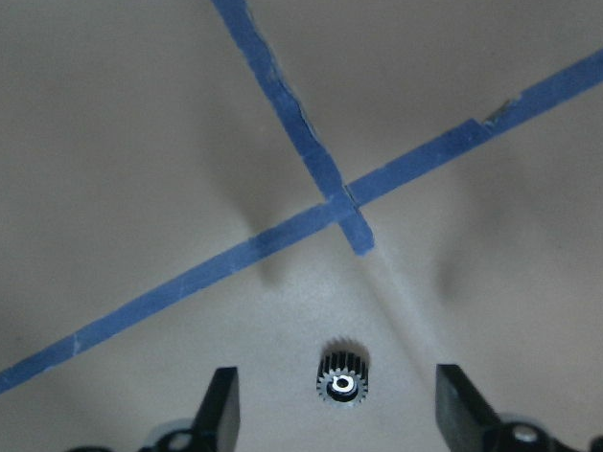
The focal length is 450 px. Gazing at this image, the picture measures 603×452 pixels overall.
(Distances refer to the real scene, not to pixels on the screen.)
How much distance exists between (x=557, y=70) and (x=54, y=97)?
0.18 m

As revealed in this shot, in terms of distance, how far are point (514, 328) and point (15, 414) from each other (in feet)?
0.79

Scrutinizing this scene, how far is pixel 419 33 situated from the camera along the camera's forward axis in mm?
148

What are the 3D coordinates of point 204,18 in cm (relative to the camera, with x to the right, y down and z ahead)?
(-3.4, -7.2, 15.4)

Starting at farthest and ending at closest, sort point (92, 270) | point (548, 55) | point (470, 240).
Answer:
point (92, 270) → point (470, 240) → point (548, 55)

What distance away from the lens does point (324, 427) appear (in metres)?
0.21

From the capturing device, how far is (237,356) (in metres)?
0.20

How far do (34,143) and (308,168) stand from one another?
0.360 feet

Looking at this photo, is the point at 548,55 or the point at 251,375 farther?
the point at 251,375

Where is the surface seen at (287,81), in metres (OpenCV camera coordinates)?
(-0.005, -0.051, 0.158)

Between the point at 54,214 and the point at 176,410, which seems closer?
the point at 54,214

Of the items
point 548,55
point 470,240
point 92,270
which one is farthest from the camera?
point 92,270

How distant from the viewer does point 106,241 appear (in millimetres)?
188

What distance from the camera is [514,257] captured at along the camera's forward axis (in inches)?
6.69

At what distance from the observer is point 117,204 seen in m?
0.18

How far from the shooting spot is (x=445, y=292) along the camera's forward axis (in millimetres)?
178

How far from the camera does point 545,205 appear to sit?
0.16 m

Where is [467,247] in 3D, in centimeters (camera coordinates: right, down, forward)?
(6.3, 0.8, 17.1)

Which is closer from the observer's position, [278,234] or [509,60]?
[509,60]

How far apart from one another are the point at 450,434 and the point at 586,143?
0.11 meters

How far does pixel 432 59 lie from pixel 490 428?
0.375 ft

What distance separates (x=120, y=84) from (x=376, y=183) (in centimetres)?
10.2

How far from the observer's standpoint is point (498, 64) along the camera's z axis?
0.488 feet
